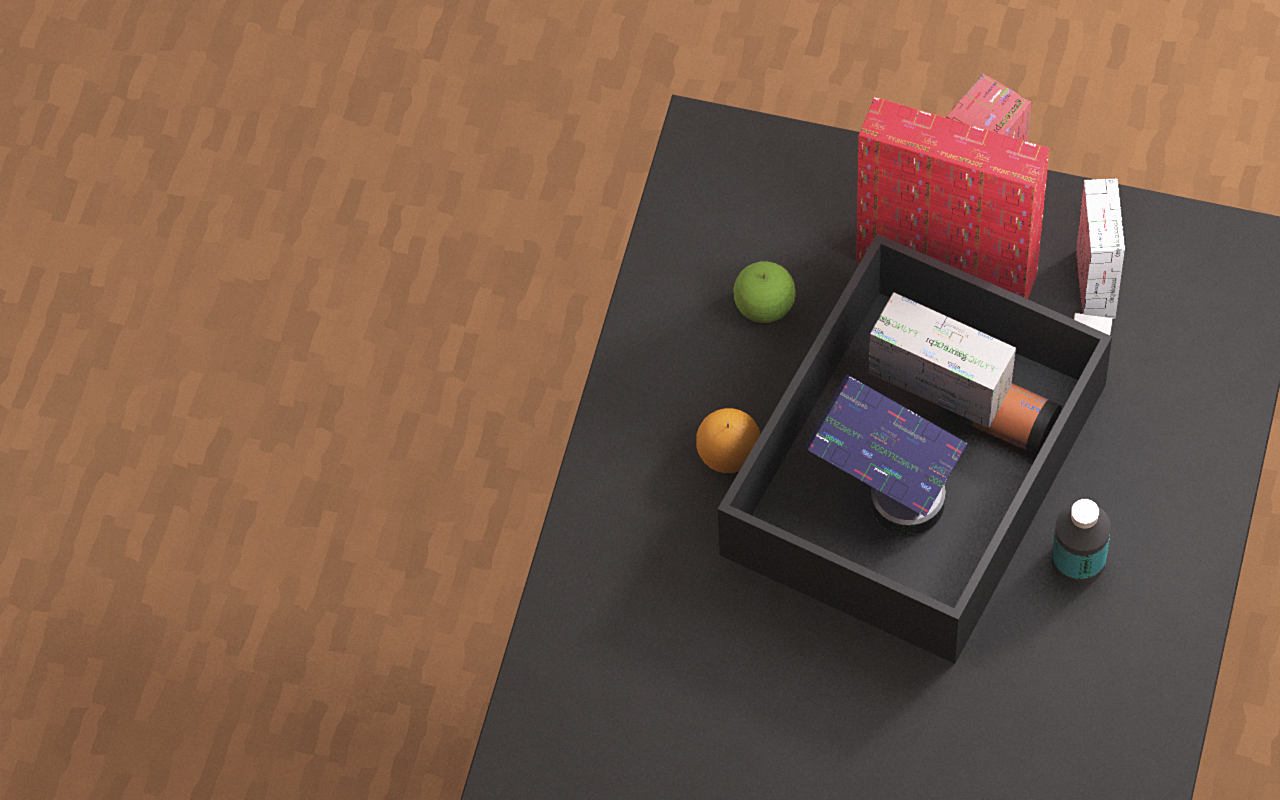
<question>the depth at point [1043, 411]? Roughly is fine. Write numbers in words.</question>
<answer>Four hundred sixty-nine centimetres</answer>
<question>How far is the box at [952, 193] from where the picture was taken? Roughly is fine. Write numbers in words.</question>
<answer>Four hundred sixty-five centimetres</answer>
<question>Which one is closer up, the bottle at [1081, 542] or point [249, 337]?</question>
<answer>The bottle at [1081, 542]</answer>
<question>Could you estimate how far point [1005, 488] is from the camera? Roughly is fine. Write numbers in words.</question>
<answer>Four hundred seventy-two centimetres</answer>
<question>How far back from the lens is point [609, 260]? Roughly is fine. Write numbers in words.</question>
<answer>Five hundred seventy-eight centimetres</answer>
